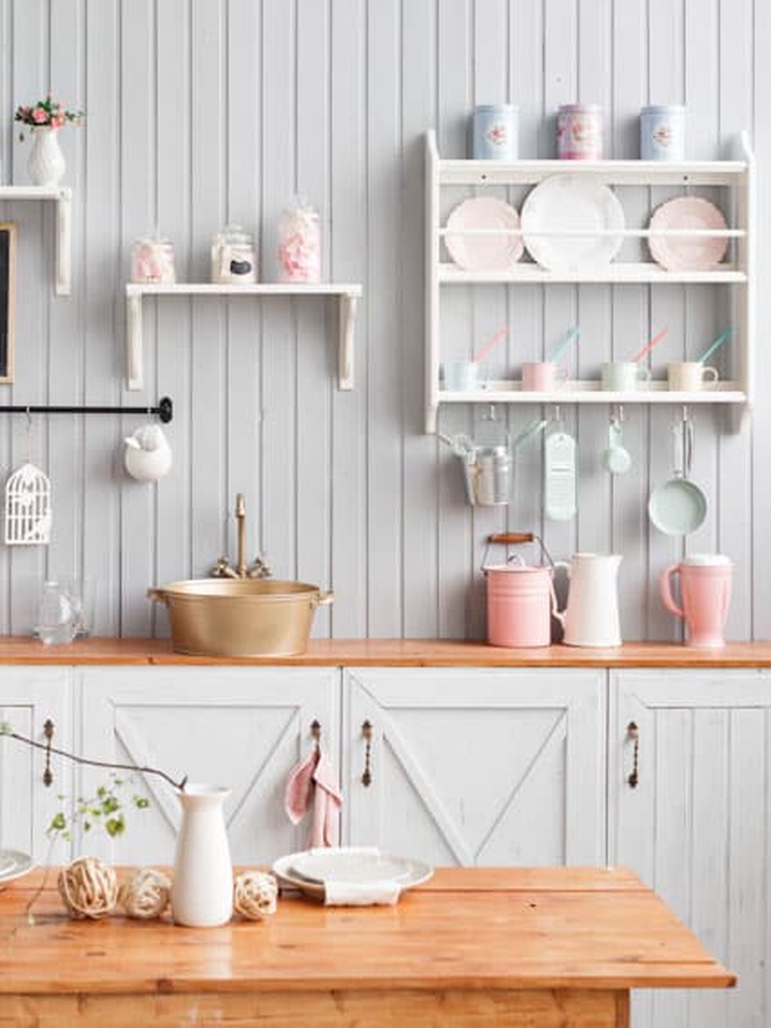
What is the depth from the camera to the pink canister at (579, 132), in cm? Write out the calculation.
Opposite edges: (579, 103), (579, 161)
Physical size parallel to the image plane ≈ 14.1 cm
Size in pixels = 161 − 103 = 58 px
Focal length ≈ 1710 px
Distance = focal length × physical size ÷ size in pixels = 1710 × 14.1 ÷ 58 = 415.7 cm
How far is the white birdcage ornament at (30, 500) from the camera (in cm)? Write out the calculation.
Opposite edges: (27, 463), (27, 546)
Physical size parallel to the image plane ≈ 20.7 cm
Size in pixels = 546 − 463 = 83 px
Distance = focal length × physical size ÷ size in pixels = 1710 × 20.7 ÷ 83 = 426.5 cm
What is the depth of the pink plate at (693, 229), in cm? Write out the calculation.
Opposite edges: (645, 238), (730, 238)
Physical size parallel to the image plane ≈ 21.1 cm
Size in pixels = 730 − 645 = 85 px
Distance = focal length × physical size ÷ size in pixels = 1710 × 21.1 ÷ 85 = 424.5 cm
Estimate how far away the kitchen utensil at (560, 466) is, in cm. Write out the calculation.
Opposite edges: (560, 424), (560, 521)
Physical size parallel to the image plane ≈ 24.1 cm
Size in pixels = 521 − 424 = 97 px
Distance = focal length × physical size ÷ size in pixels = 1710 × 24.1 ÷ 97 = 424.9 cm
